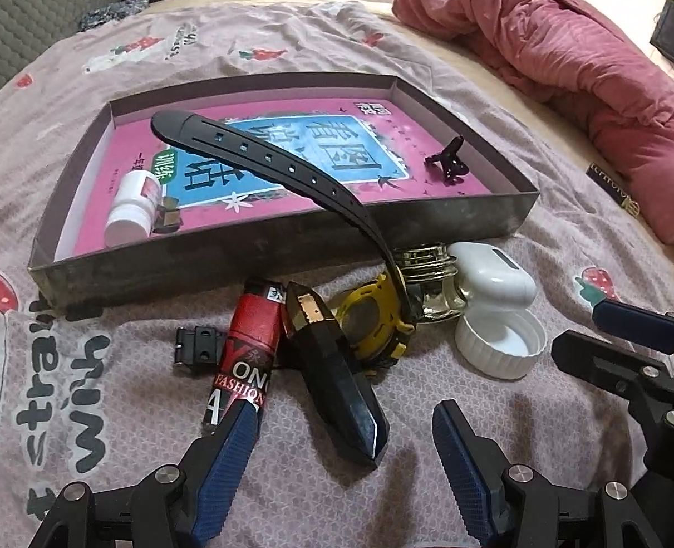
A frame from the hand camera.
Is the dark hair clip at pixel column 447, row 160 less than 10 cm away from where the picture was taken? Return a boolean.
false
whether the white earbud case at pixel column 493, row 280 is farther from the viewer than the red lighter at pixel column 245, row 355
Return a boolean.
true
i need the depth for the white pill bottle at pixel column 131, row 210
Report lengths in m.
The camera is 0.152 m from the white pill bottle at pixel column 131, row 210.
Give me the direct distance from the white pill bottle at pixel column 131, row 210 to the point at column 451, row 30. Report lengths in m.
Roughly 1.009 m.
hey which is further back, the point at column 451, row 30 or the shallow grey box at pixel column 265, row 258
My answer is the point at column 451, row 30.
